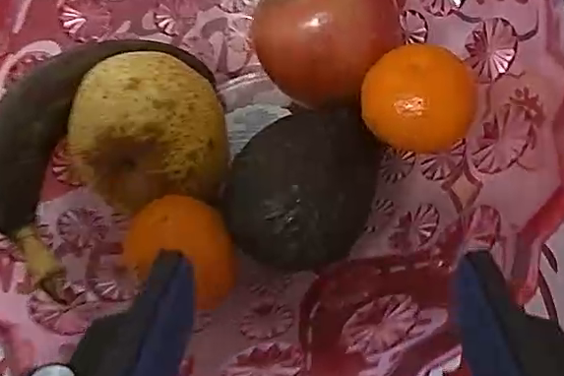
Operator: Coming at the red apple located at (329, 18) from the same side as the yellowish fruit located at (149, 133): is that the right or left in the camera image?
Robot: Left
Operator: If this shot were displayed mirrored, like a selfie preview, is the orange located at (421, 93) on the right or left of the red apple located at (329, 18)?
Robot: Left
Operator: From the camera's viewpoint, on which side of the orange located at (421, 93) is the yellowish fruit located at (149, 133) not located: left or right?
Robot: Right
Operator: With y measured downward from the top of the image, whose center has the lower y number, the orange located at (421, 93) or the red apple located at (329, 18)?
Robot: The red apple
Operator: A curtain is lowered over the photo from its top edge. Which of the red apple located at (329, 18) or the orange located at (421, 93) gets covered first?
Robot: The red apple
